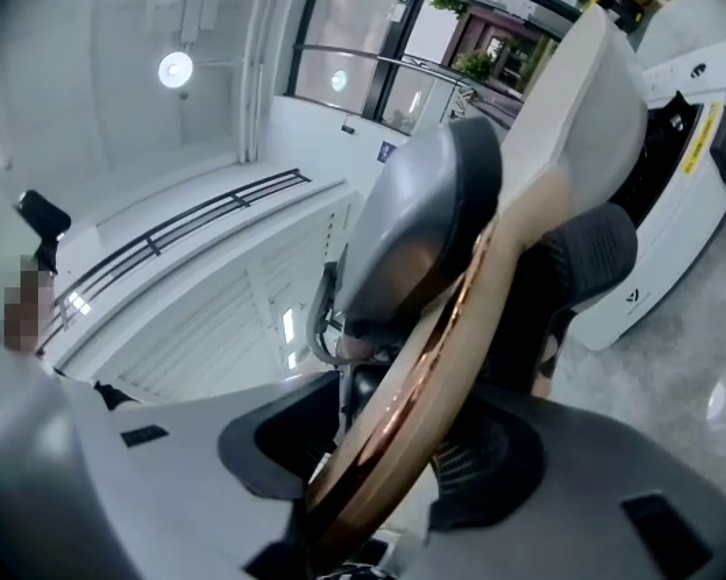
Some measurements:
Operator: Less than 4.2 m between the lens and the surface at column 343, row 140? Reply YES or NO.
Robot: YES
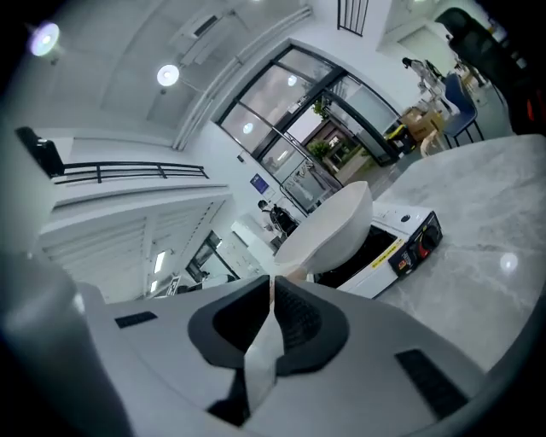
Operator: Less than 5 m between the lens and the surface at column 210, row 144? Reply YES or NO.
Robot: YES
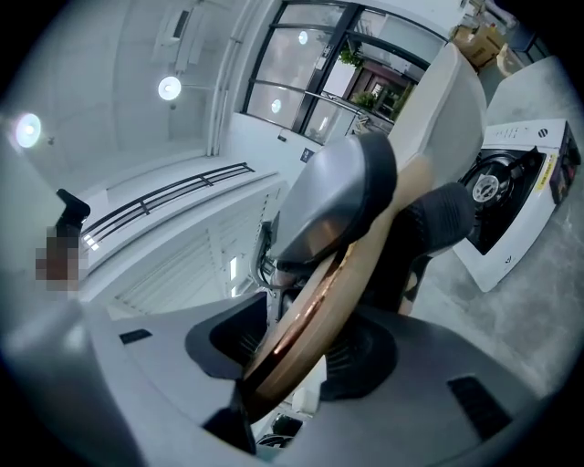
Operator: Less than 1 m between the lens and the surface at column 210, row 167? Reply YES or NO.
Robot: NO
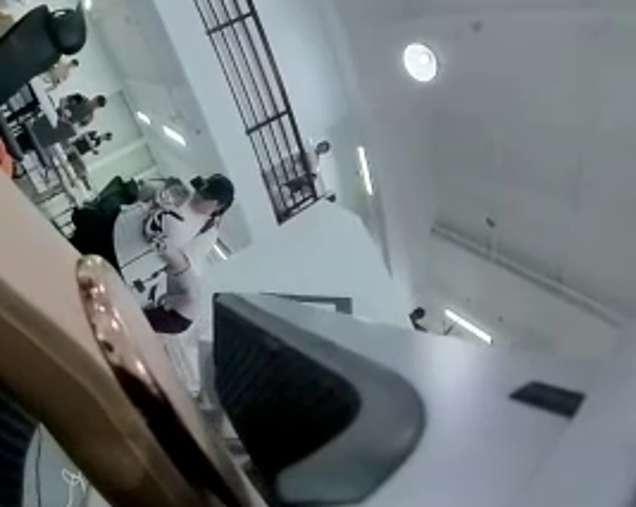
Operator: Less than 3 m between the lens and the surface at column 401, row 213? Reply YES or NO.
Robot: NO
